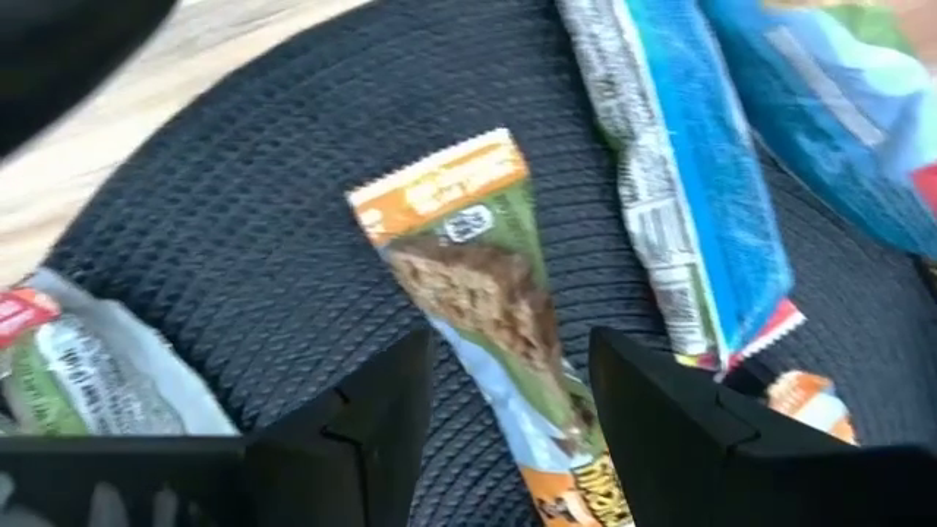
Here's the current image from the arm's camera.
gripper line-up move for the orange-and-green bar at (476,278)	left: 0.9 centimeters, up: 0.8 centimeters
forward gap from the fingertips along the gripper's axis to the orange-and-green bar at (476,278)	2.4 centimeters
